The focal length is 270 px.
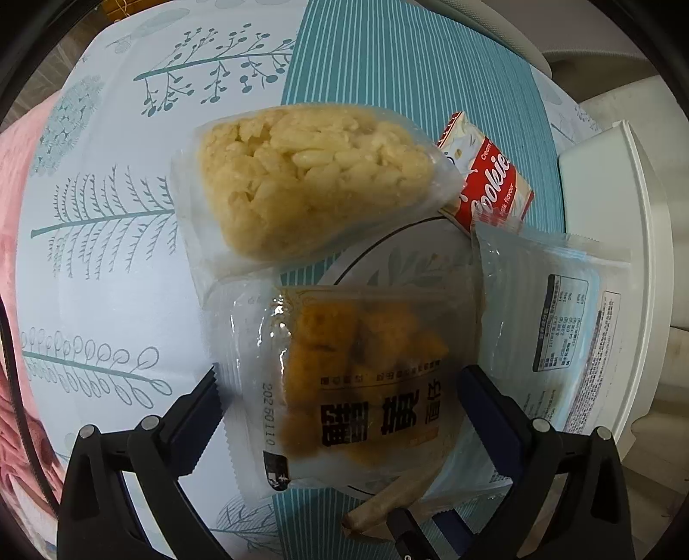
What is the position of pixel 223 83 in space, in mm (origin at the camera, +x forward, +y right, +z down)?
(93, -62, -106)

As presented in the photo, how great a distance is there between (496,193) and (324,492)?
19.6 centimetres

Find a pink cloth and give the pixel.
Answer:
(21,165)

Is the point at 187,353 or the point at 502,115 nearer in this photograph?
the point at 187,353

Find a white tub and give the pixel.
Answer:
[637,241]

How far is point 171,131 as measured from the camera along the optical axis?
91mm

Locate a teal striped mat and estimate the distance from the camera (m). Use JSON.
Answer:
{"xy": [409, 73], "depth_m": 0.114}

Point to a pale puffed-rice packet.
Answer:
[310,181]

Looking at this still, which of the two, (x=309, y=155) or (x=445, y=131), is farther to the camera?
(x=445, y=131)

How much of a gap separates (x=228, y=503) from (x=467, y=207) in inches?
8.55

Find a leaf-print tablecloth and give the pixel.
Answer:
[107,241]

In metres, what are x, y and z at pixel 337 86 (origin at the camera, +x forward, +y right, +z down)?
(0.107, -0.003, -0.106)

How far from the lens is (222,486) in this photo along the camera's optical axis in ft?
0.366

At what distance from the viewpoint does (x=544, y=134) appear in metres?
0.142

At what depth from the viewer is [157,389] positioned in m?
0.101

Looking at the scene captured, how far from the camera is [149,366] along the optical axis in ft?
0.326

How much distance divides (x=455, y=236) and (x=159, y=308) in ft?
0.471

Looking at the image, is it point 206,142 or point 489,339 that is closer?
point 206,142

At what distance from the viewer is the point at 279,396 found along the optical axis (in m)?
0.084

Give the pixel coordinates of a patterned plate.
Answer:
(413,262)

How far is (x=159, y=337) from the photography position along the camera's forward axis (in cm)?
10.0

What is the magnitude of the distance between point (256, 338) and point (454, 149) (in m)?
0.129

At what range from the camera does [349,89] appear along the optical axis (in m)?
0.108
